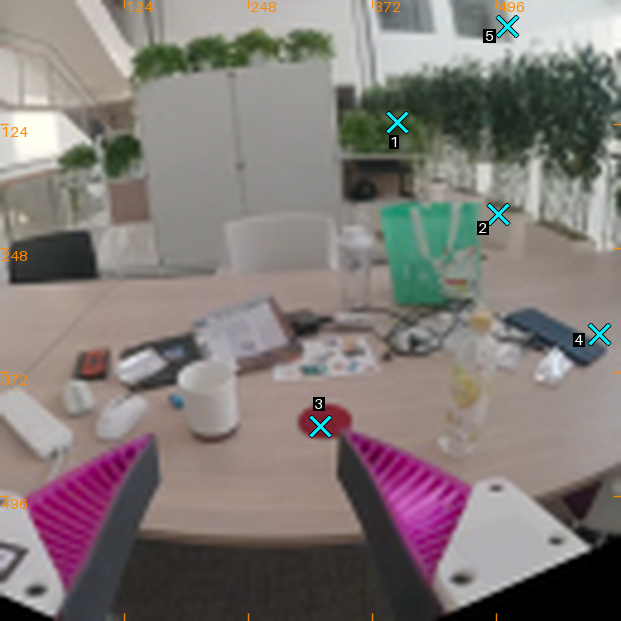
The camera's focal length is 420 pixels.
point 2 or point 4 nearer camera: point 4
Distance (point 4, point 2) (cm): 307
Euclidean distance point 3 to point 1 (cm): 314
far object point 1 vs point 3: point 1
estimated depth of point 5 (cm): 553
